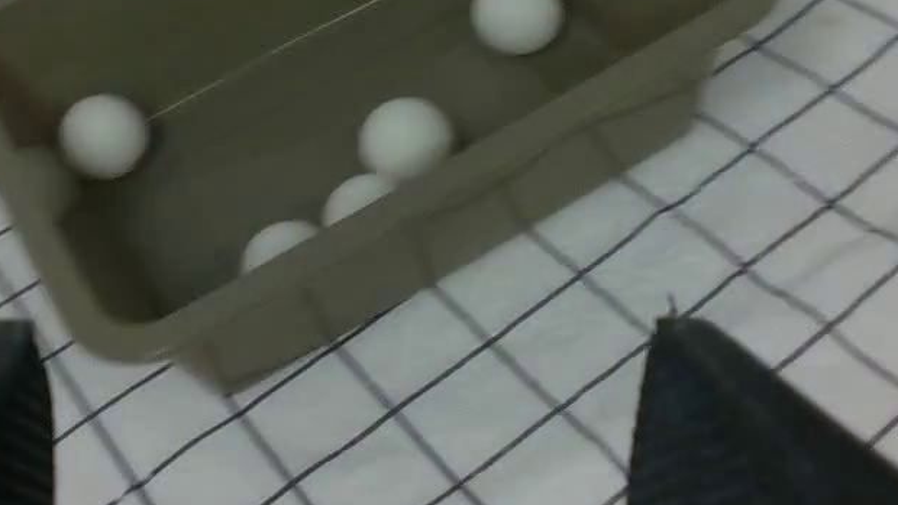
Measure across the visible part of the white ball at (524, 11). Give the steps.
Real size ~ 4.0 cm
Opposite edges: (471, 11), (562, 11)
Size in pixels = 562 - 471 = 91 px
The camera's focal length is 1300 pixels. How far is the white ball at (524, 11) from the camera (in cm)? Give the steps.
Depth = focal length * real size / size in pixels = 1300 * 4.0 / 91 = 57.1 cm
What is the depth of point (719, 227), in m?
0.50
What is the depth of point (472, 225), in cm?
48.4
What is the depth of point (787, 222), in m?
0.49
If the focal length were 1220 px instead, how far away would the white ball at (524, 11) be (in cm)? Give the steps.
Depth = focal length * real size / size in pixels = 1220 * 4.0 / 91 = 53.6 cm
